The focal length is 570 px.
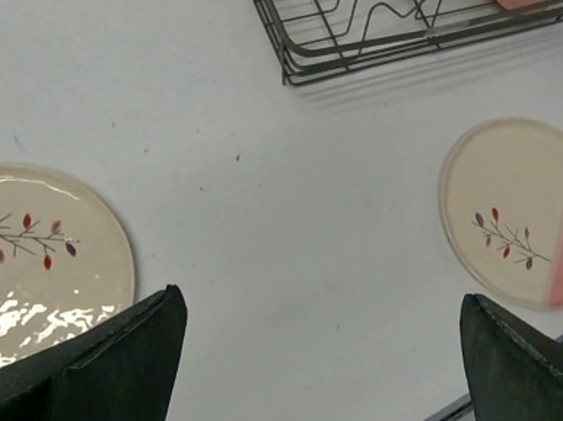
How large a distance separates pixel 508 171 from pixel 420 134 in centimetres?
10.2

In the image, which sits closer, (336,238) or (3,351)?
(3,351)

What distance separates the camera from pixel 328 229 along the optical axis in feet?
1.786

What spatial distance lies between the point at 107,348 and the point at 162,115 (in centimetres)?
47.1

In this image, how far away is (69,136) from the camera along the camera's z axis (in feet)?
1.761

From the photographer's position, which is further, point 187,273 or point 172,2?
point 172,2

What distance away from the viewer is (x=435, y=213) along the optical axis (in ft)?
1.857

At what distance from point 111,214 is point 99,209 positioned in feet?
0.036

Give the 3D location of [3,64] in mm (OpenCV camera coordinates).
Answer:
(-250, -131, 549)

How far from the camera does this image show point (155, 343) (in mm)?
131

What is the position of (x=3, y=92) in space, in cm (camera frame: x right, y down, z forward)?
(-24.6, -10.5, 54.1)

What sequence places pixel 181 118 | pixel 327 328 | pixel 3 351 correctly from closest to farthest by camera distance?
pixel 3 351
pixel 327 328
pixel 181 118

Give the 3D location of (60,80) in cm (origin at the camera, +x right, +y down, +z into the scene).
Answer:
(-20.1, -11.9, 55.3)

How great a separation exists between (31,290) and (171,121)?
19.3cm

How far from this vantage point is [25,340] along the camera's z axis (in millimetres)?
472

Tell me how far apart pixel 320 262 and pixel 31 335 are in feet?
0.814

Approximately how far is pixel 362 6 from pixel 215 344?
1.288 feet

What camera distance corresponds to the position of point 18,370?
0.097 m

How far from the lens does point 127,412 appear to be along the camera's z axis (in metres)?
0.114

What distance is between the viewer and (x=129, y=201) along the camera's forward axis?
0.525 m

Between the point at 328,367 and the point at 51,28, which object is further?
the point at 51,28

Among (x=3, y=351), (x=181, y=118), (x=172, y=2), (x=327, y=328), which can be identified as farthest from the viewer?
(x=172, y=2)

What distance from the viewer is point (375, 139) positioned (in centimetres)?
58.2
